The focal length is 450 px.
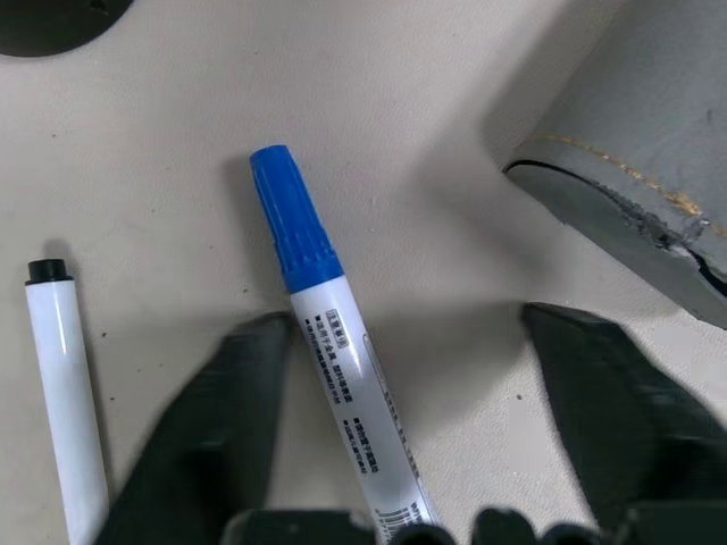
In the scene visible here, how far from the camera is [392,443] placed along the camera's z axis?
0.328ft

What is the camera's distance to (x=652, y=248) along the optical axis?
0.09 metres

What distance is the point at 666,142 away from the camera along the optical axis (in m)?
0.08

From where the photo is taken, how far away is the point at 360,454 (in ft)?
0.33

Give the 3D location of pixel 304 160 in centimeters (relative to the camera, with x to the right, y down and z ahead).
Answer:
(-1.5, -2.8, 11.1)

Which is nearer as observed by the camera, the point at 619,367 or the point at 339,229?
the point at 619,367

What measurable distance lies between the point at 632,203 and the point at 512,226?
0.03m

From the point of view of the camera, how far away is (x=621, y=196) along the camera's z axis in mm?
80

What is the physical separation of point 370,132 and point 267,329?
0.06 m

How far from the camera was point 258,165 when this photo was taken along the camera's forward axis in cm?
10.4

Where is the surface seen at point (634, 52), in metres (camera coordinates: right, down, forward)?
(0.052, -0.043, 0.085)

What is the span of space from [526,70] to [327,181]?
0.183ft

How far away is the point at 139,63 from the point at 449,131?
0.08 meters

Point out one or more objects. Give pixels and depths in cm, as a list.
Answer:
- slim white blue-capped marker (331,369): 10.0 cm
- black-tipped marker (66,386): 10.5 cm

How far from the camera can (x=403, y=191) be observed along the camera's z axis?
0.11 metres

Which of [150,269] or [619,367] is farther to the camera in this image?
[150,269]

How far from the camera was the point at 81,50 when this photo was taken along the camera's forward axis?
113mm
